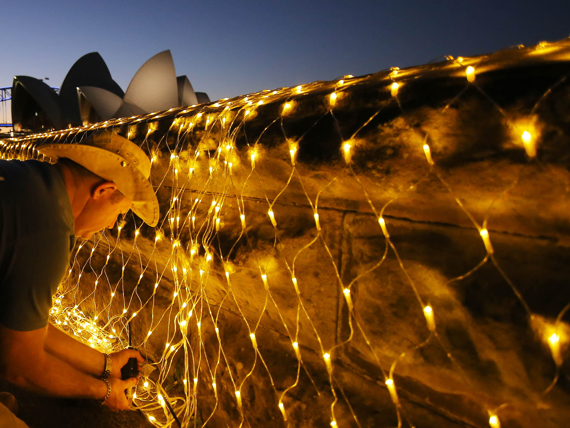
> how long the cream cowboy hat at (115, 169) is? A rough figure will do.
0.4 m.
